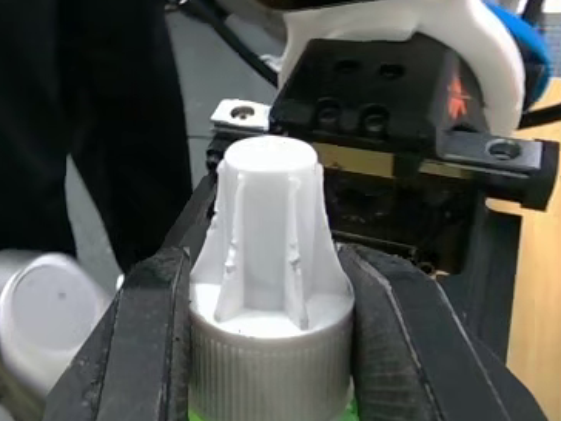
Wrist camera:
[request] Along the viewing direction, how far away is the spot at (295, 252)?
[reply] 3.4 in
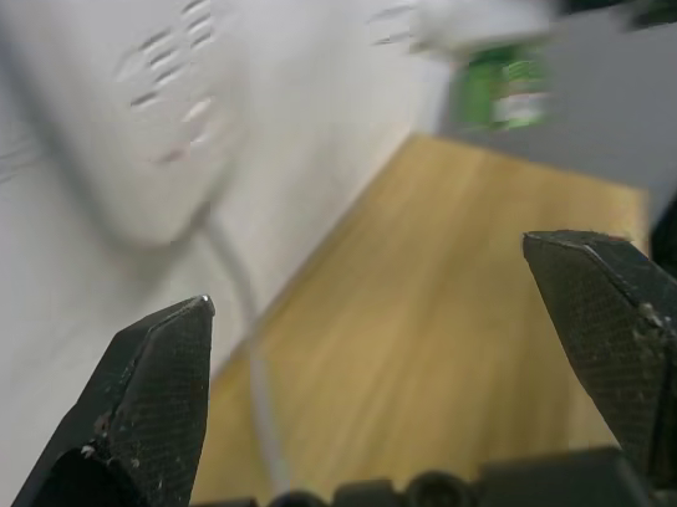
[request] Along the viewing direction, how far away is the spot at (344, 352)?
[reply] 14.5 in
